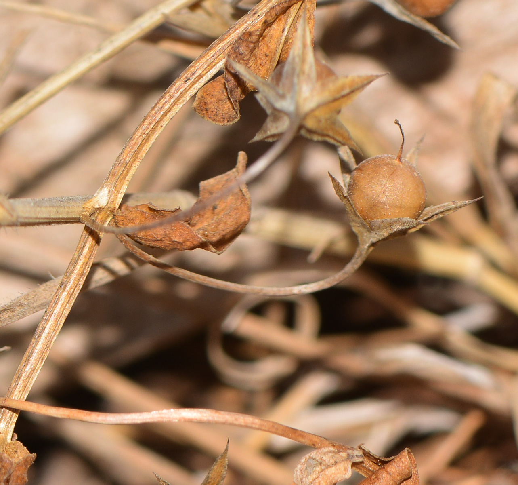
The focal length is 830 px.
depth of the curved dry stem at (254, 289)
Use a full sentence.
=> From where the picture was taken, the curved dry stem at (254, 289) is about 2 inches away.
How far does the camera sit from the curled dry leaf at (200, 224)? Use a full sentence.
=> The range from the camera to the curled dry leaf at (200, 224) is 2 inches.
